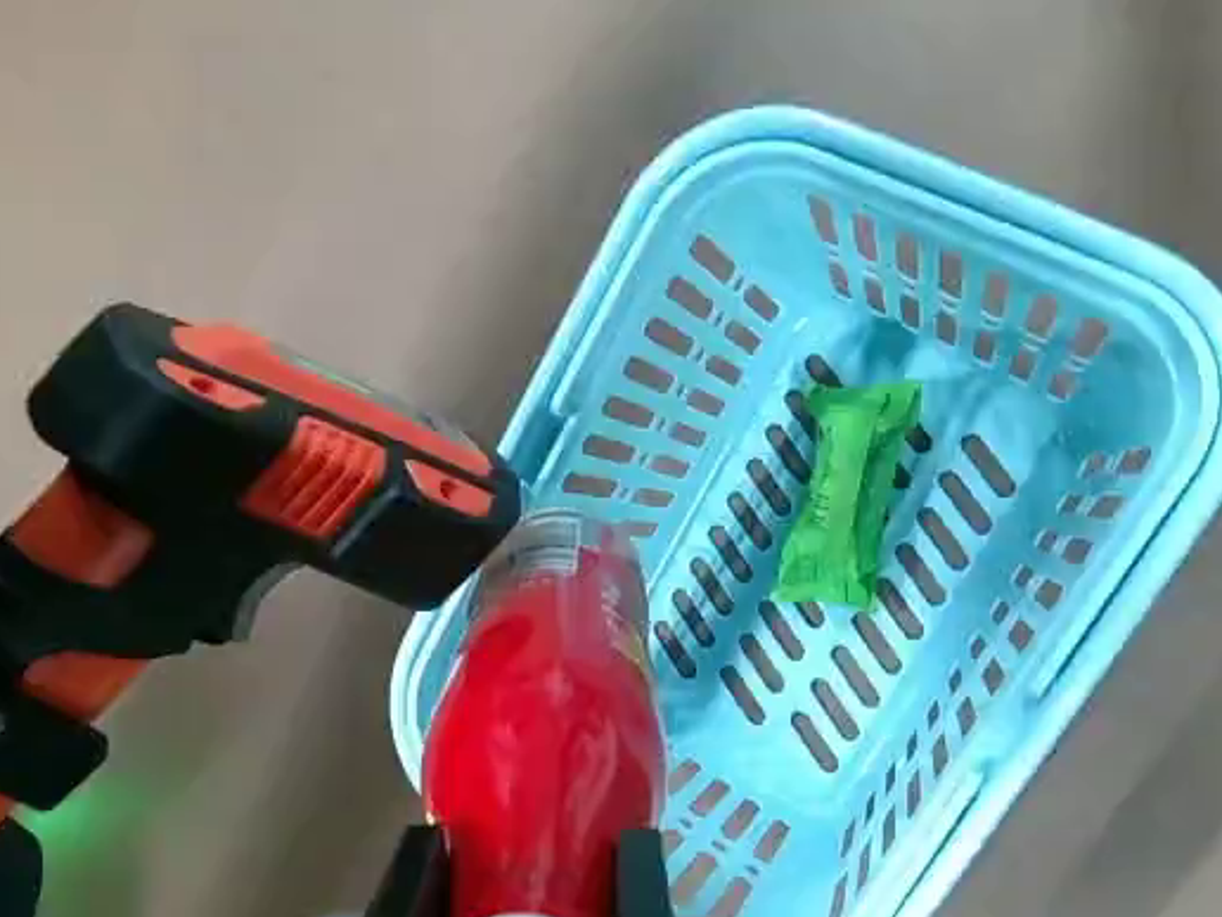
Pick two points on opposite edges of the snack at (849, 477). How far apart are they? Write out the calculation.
Actual size ≈ 11.1 cm
Opposite edges: (827, 601), (866, 389)
Size in pixels = √((866 − 827)² + (601 − 389)²) = 216 px
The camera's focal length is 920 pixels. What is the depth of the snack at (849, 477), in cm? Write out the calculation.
Depth = focal length × actual size ÷ size in pixels = 920 × 11.1 ÷ 216 = 47.3 cm
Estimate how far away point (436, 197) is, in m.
0.60
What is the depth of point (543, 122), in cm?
57.2
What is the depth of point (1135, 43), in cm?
44.4
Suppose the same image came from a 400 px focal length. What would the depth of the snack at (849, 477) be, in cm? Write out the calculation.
Depth = focal length × actual size ÷ size in pixels = 400 × 11.1 ÷ 216 = 20.6 cm
